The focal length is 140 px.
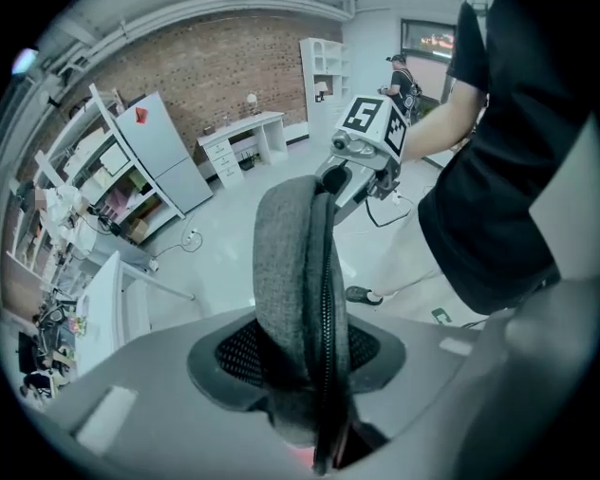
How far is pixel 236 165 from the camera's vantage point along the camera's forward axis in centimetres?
180.4

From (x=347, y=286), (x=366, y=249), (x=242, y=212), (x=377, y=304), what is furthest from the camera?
(x=242, y=212)

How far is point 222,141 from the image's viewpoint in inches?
57.04

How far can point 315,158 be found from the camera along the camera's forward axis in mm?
2121

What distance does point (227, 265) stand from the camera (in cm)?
125.3

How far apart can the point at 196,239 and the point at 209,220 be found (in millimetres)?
291

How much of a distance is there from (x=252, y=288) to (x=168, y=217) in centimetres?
163.9

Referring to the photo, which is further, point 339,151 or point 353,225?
point 353,225

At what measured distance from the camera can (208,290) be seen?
1130 millimetres

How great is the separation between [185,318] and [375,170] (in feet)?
5.322

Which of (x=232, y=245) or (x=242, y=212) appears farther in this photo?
(x=242, y=212)

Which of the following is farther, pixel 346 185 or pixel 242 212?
pixel 242 212

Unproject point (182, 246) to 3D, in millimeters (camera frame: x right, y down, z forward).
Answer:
(-1409, 82, 1424)

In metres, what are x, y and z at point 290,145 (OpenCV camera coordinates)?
(-0.170, -1.882, 2.518)

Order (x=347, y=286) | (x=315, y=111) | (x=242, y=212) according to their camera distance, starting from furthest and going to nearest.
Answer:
(x=315, y=111) > (x=242, y=212) > (x=347, y=286)

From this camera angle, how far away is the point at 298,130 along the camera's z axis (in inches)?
96.90

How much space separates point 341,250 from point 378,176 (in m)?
1.083

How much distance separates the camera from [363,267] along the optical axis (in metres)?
1.117

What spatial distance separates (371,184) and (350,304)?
1023 mm

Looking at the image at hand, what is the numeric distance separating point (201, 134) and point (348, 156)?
2.538 metres

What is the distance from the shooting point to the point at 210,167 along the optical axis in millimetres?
1999

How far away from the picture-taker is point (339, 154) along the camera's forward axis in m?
0.198

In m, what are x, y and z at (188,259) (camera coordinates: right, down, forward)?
(-1.224, 0.221, 1.322)
